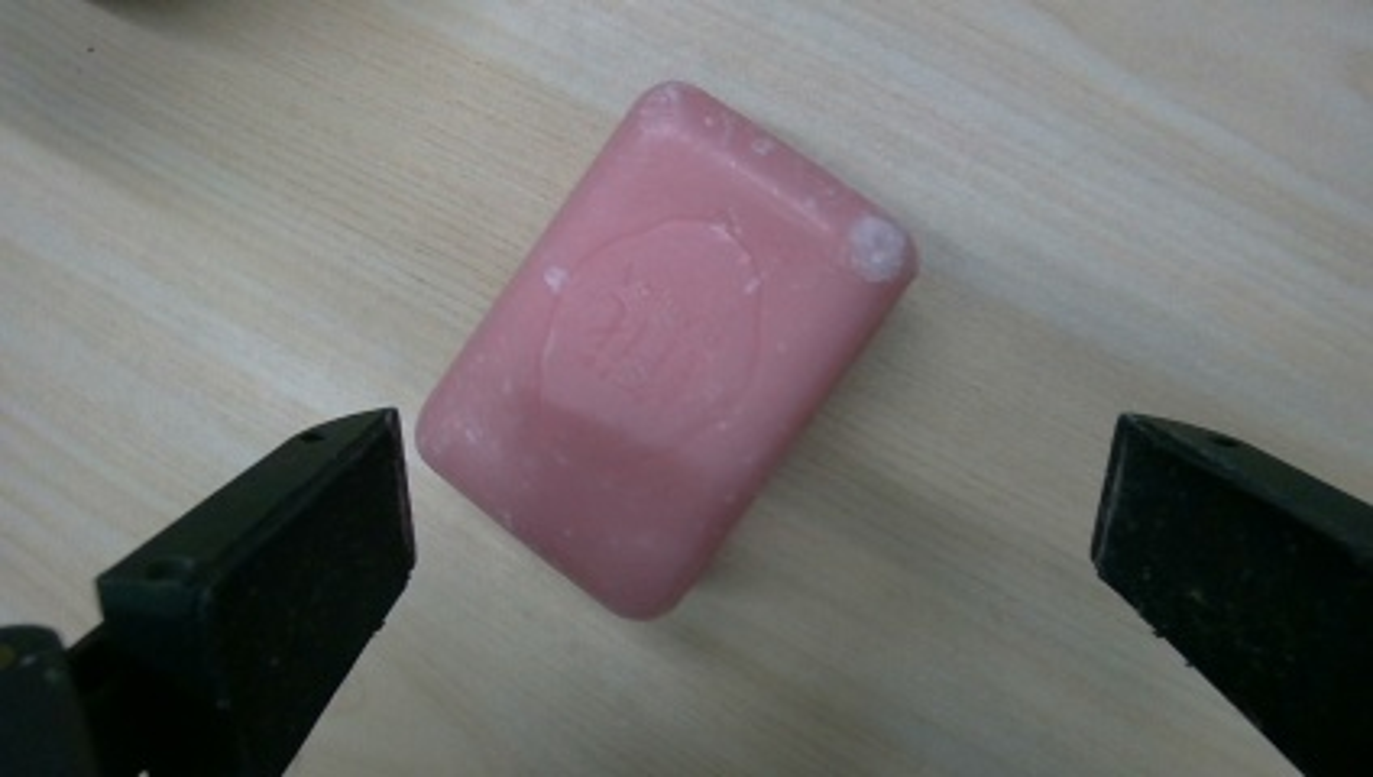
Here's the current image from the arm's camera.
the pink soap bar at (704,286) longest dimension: 7.4 cm
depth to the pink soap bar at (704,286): 10.7 cm
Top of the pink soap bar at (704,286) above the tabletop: 3.0 cm
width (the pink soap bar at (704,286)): 5.0 cm
